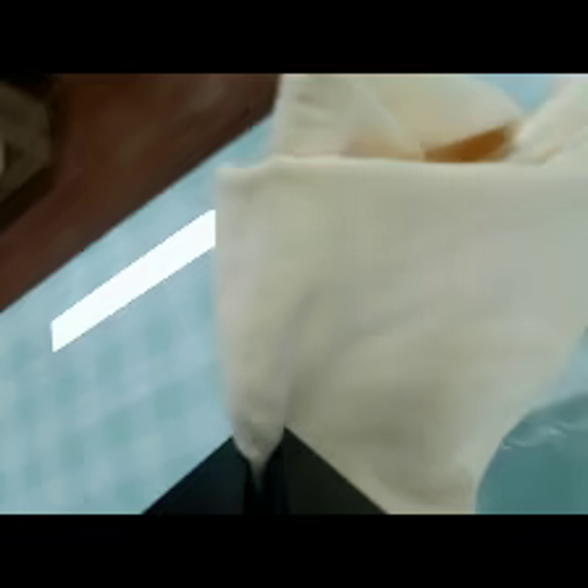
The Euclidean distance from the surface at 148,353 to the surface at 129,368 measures 1.3 in.
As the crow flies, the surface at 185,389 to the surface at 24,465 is 11.4 in.
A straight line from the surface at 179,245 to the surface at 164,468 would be 9.5 in long.
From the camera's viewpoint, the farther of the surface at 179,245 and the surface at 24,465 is the surface at 24,465.
